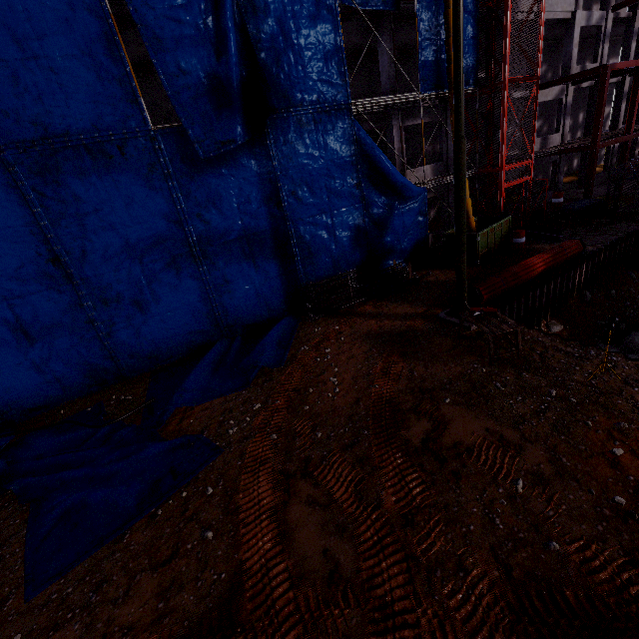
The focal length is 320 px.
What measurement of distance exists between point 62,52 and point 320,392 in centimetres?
1218

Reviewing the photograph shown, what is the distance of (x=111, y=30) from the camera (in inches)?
371

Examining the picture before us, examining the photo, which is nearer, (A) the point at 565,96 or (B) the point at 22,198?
(B) the point at 22,198

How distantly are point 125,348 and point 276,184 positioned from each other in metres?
8.65

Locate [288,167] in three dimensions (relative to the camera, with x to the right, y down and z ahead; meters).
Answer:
(-1.28, -6.19, 12.98)

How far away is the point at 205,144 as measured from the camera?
10938 millimetres

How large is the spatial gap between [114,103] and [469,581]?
47.7ft

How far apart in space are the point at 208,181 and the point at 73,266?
5.36 metres

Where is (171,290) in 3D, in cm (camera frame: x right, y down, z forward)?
(-565, -112, 1218)

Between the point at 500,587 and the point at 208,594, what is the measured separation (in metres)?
4.57

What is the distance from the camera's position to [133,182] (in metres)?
10.7

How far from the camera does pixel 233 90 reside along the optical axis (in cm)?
1086

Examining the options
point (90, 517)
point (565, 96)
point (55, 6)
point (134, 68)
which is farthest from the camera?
point (565, 96)

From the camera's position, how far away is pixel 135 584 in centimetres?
553

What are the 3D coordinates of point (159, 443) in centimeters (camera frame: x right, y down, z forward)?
(-418, 324, 833)

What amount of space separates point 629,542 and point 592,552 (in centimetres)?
57

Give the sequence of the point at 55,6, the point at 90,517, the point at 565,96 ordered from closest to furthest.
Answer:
the point at 90,517 < the point at 55,6 < the point at 565,96

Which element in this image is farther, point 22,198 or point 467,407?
point 22,198

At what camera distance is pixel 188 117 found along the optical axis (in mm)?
10539

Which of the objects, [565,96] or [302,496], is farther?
[565,96]

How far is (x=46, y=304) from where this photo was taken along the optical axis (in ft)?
34.4

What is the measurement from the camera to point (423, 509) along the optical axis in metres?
5.69

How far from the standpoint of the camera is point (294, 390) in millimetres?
9609
